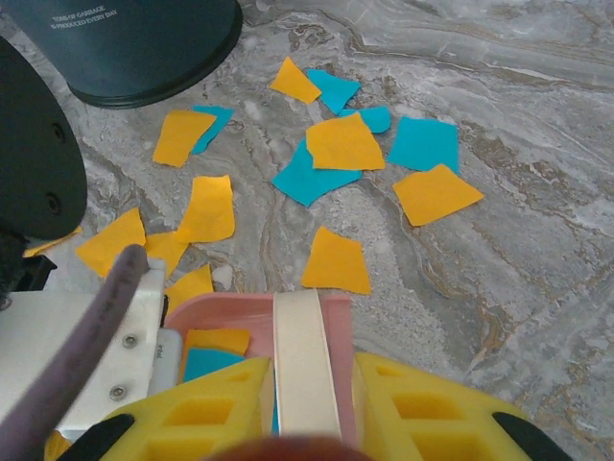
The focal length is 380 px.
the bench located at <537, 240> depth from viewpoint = 0.267 m
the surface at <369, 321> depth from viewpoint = 0.262 m
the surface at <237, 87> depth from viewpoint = 0.402 m
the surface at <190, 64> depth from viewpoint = 0.402 m
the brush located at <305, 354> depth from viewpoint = 0.156 m
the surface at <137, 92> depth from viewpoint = 0.403 m
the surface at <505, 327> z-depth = 0.244 m
